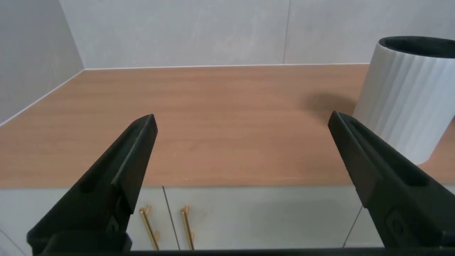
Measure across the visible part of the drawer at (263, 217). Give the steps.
True size ≈ 36.0 cm
Edge pixels: (173, 218), (355, 217)
Apparent size = √((355 - 173)² + (218 - 217)²) = 182 px
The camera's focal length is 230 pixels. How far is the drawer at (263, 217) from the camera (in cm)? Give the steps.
Distance from the camera = focal length · true size / apparent size = 230 · 36.0 / 182 = 45.5 cm
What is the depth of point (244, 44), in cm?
81.0
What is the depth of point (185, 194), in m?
0.403
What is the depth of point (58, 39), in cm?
70.5
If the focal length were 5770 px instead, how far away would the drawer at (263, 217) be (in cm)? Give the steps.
Distance from the camera = focal length · true size / apparent size = 5770 · 36.0 / 182 = 1141.3 cm
